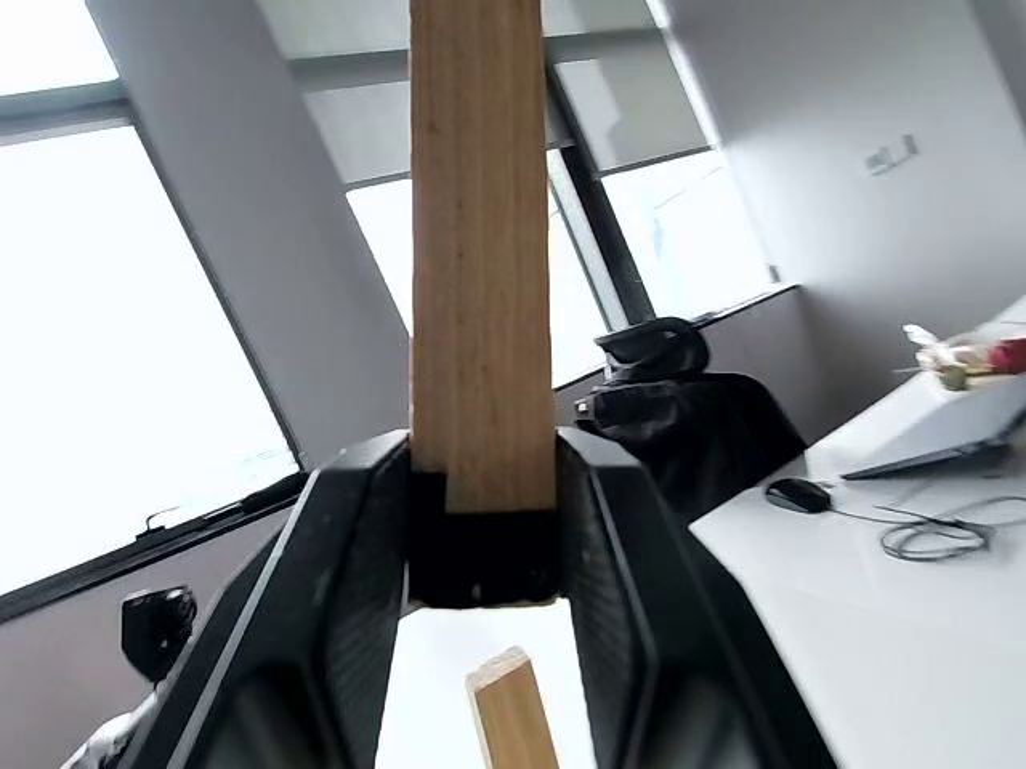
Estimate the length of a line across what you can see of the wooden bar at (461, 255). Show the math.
Physical size ≈ 2.5 cm
Endpoints: (413, 256), (545, 255)
Size in pixels = √((545 - 413)² + (256 - 255)²) = 132 px
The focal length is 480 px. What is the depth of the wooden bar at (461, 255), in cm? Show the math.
Distance = focal length · physical size / size in pixels = 480 · 2.5 / 132 = 9.1 cm
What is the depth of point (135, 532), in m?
1.358
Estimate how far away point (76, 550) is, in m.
1.303
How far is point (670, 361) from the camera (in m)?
1.028
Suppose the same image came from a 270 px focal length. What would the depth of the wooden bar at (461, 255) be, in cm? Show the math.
Distance = focal length · physical size / size in pixels = 270 · 2.5 / 132 = 5.1 cm
